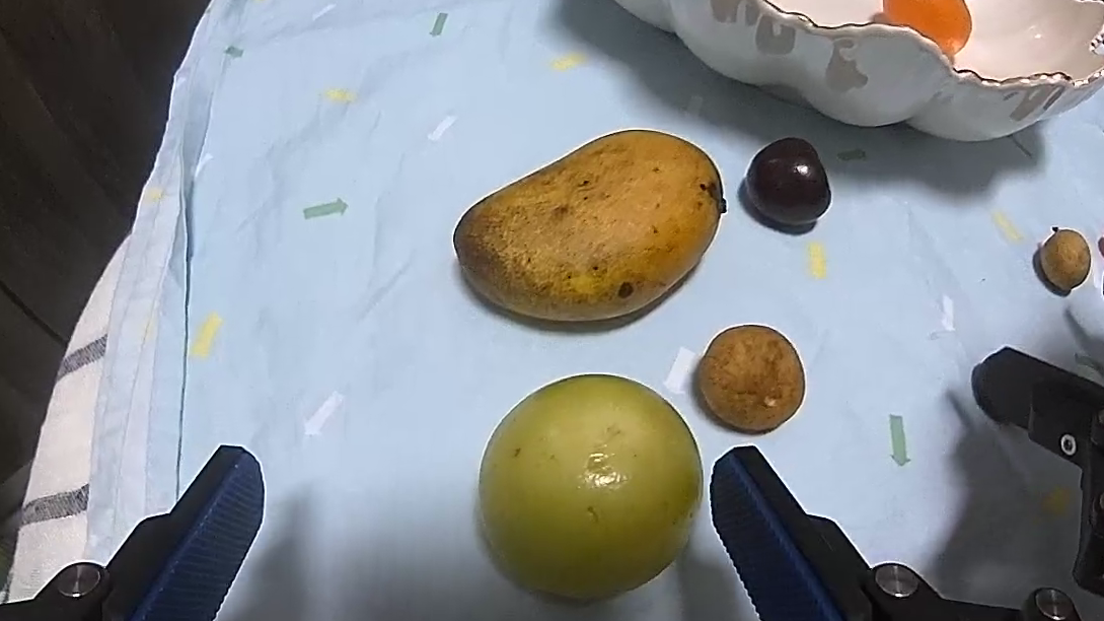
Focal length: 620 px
Question: If a ripple spread out evenly in all directions from the camera, which object would it pass second, the dark plum or the round green fruit at pixel (588, 487)?
Answer: the dark plum

Question: Which way could the dark plum slide in the image and risk hitting the round green fruit at pixel (588, 487), left or right?
Answer: left

Question: In a swap of the round green fruit at pixel (588, 487) and the dark plum, is the round green fruit at pixel (588, 487)'s trip across the image toward the right or left?
Answer: right

Question: If the robot grabbed at the view's centre and missed the blue cloth at pixel (312, 101), which way should the next attempt move, left or right?
Answer: left

Question: If only a small patch of counter is free, is the mango the worse one to put there rather than the small brown fruit at pixel (750, 377)?
Answer: yes

Question: If an object sitting exactly at the photo's centre swapped places with the blue cloth at pixel (312, 101), which way would the blue cloth at pixel (312, 101) move, left or right?
Answer: right

